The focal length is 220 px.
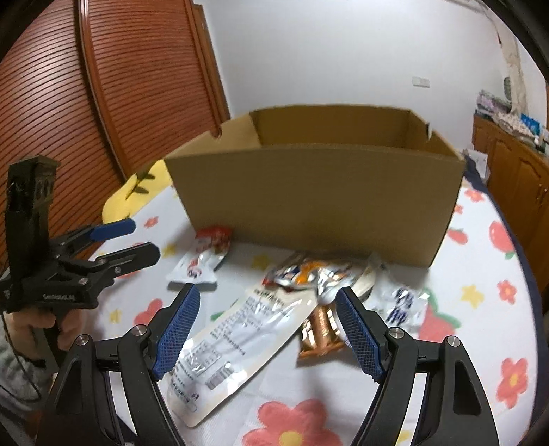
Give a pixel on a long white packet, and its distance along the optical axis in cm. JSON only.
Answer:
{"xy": [238, 334], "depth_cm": 15.2}

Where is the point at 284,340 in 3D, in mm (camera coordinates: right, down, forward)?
(8, 90, 149)

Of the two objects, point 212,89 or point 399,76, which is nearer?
point 212,89

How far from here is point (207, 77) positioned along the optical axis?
101.8cm

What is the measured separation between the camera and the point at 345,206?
18.0cm

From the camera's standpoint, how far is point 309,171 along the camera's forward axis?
17.0 cm

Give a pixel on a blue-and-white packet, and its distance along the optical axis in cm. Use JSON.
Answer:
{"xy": [400, 303], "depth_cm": 14.7}

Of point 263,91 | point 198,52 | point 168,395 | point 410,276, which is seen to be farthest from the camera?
point 263,91

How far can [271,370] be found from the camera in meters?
0.14

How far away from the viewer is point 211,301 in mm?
205

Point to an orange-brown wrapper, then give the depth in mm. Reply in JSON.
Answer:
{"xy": [319, 334], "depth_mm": 147}

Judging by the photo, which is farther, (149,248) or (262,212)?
(262,212)

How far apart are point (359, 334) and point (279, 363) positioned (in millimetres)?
97

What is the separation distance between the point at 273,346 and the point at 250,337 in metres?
0.02

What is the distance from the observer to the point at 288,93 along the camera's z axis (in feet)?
5.99

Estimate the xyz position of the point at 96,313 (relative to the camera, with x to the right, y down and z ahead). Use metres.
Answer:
(-0.240, 0.120, 0.199)

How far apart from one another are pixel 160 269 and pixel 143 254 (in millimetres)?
126

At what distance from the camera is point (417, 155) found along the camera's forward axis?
12.7cm

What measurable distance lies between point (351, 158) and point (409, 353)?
133 mm

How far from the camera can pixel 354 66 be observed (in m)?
1.45
